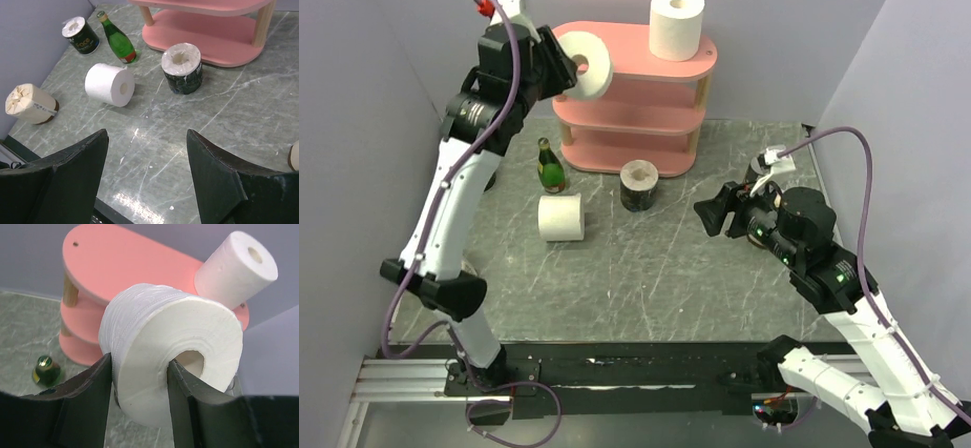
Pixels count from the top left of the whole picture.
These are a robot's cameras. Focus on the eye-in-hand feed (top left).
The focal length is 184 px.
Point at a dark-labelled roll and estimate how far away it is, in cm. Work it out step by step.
Pixel: (80, 35)
Edge pixels: (71, 45), (90, 27)
Apparent span = √((90 - 71)² + (45 - 27)²) = 26 px
Actual span ≈ 9.9 cm
Depth = focal length · actual span / apparent span = 184 · 9.9 / 26 = 70.1 cm
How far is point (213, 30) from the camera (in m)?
0.555
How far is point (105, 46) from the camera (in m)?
0.729
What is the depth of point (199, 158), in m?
0.107
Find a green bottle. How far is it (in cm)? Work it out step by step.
Pixel: (117, 40)
Edge pixels: (98, 13), (132, 61)
Apparent span = √((132 - 98)² + (61 - 13)²) = 59 px
Actual span ≈ 18.2 cm
Depth = focal length · actual span / apparent span = 184 · 18.2 / 59 = 56.8 cm
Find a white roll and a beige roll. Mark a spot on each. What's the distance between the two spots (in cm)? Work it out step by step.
White roll: at (109, 85), depth ≈ 48.9 cm
Beige roll: at (30, 104), depth ≈ 57.1 cm
Gap across the image ≈ 27.3 cm
Depth gap = 57.1 - 48.9 = 8.2 cm
Distance = √(gap across the image² + depth gap²) = √(27.3² + 8.2²) = 28.5 cm
